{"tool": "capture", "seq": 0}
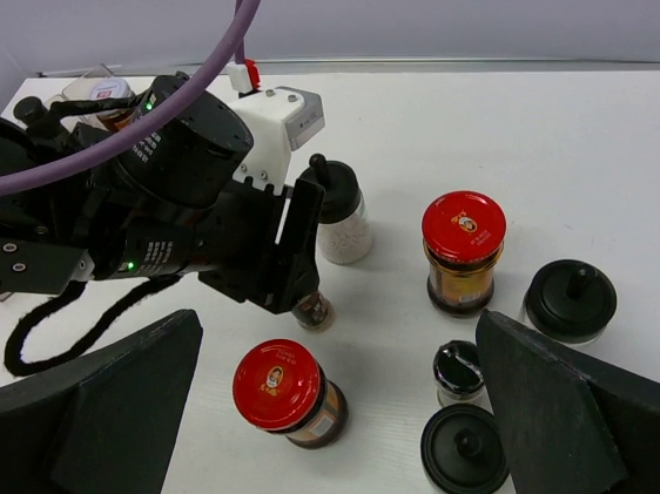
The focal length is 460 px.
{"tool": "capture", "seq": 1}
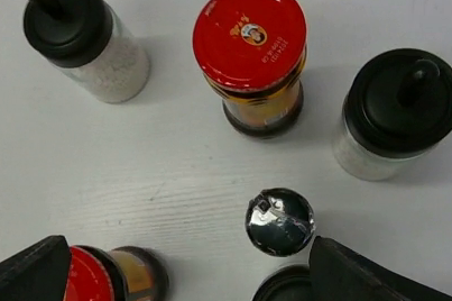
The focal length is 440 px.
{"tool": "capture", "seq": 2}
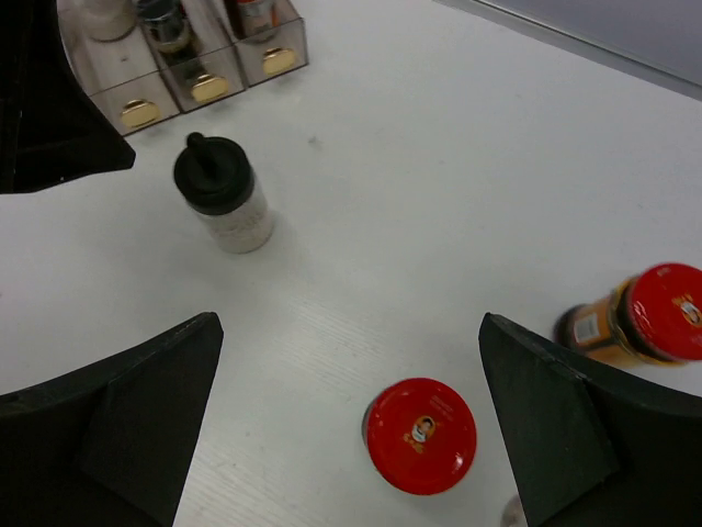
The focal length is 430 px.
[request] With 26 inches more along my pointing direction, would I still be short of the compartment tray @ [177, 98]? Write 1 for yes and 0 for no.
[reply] 0
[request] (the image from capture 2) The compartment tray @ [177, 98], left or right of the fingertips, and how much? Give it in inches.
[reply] 7.4 left
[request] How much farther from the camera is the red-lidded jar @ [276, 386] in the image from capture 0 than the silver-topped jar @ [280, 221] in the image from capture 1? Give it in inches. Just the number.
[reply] 2.9
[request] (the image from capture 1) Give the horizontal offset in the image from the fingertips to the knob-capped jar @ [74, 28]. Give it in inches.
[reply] 3.1 left
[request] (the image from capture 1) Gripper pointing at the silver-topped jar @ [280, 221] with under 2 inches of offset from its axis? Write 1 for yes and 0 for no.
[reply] 0
